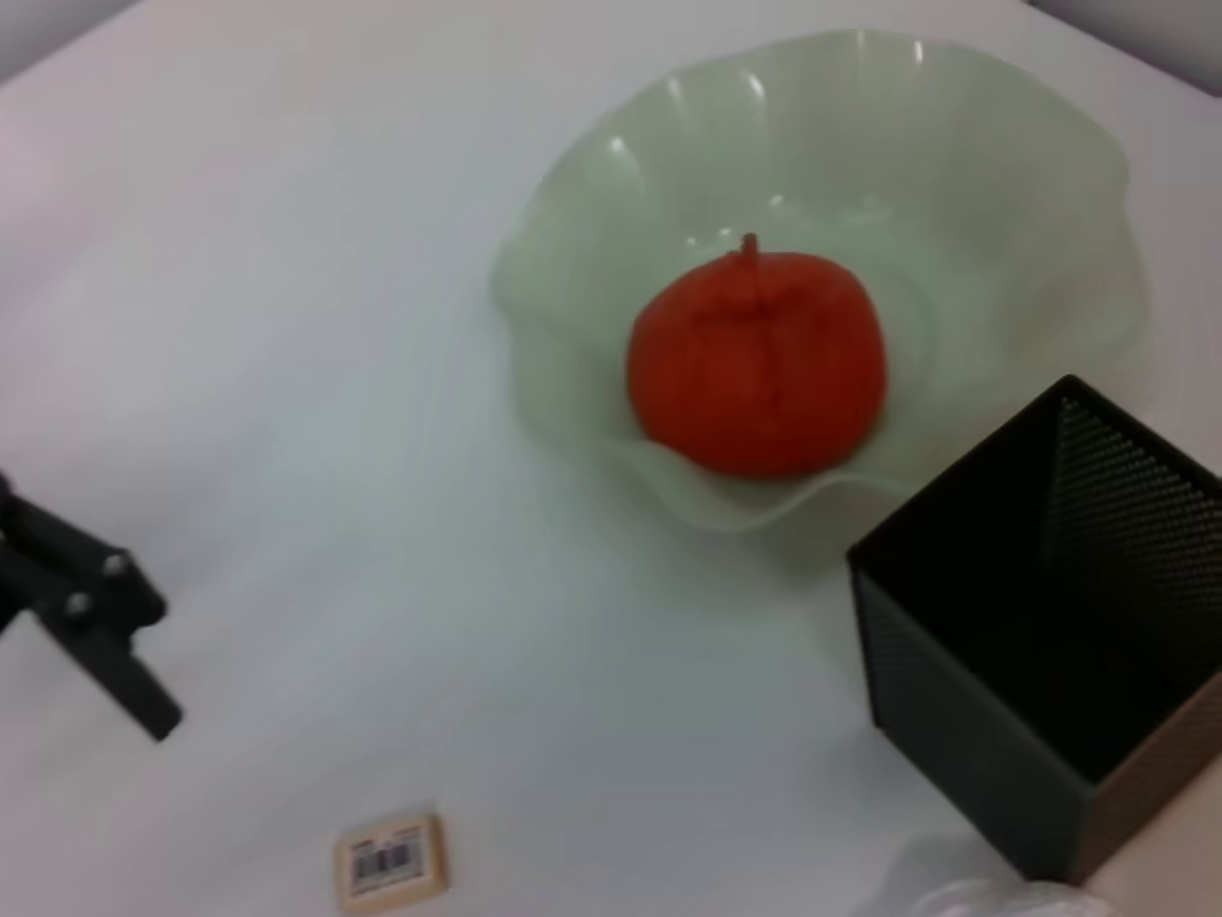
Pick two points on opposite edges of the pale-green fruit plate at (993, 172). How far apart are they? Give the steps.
Physical span ≈ 20.9 cm
Edge pixels: (509, 336), (1125, 214)
Apparent span = √((1125 − 509)² + (336 − 214)²) = 628 px
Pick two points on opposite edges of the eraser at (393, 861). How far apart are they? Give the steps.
Physical span ≈ 3.4 cm
Edge pixels: (336, 874), (446, 849)
Apparent span = √((446 − 336)² + (874 − 849)²) = 113 px
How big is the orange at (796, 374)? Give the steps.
Physical span ≈ 8.8 cm
Edge pixels: (637, 321), (883, 403)
Apparent span = √((883 − 637)² + (403 − 321)²) = 259 px
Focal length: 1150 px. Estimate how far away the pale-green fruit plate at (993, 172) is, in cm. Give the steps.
Distance from the camera = focal length × physical span / apparent span = 1150 × 20.9 / 628 = 38.3 cm
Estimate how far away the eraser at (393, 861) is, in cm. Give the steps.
Distance from the camera = focal length × physical span / apparent span = 1150 × 3.4 / 113 = 34.6 cm
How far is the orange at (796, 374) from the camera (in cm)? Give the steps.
Distance from the camera = focal length × physical span / apparent span = 1150 × 8.8 / 259 = 39.1 cm
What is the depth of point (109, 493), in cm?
47.9
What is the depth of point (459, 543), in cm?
42.6
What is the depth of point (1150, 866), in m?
0.315
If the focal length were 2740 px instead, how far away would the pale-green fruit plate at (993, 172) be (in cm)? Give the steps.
Distance from the camera = focal length × physical span / apparent span = 2740 × 20.9 / 628 = 91.2 cm
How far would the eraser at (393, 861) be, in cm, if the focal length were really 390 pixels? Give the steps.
Distance from the camera = focal length × physical span / apparent span = 390 × 3.4 / 113 = 11.7 cm
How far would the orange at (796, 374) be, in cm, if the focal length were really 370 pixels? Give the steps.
Distance from the camera = focal length × physical span / apparent span = 370 × 8.8 / 259 = 12.6 cm
